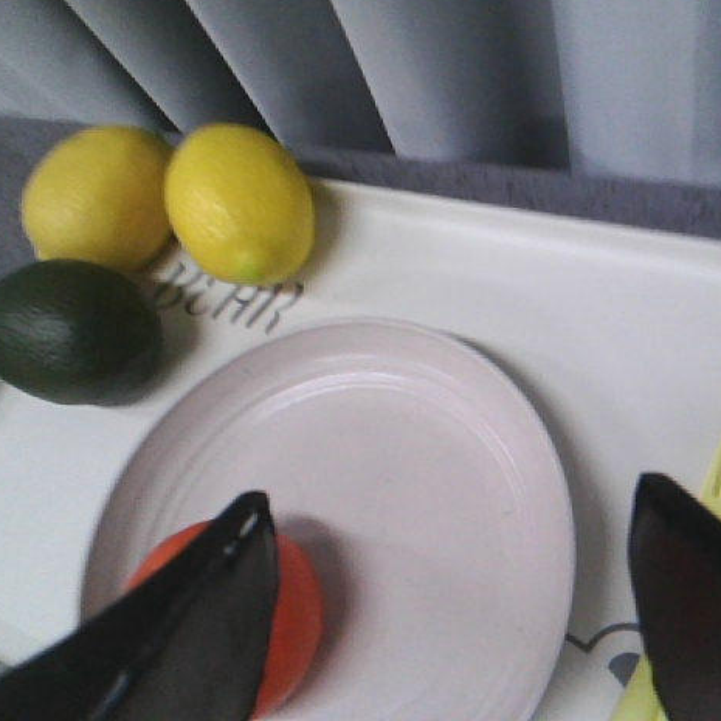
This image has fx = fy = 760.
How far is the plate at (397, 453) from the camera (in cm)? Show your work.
True span ≈ 19.0 cm
Edges: (101, 520), (571, 520)
Span in the image = 571 - 101 = 470 px
Depth = focal length × true span / span in the image = 760 × 19.0 / 470 = 30.7 cm
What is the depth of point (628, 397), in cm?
30.8
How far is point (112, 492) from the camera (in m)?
0.32
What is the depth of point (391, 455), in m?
0.32
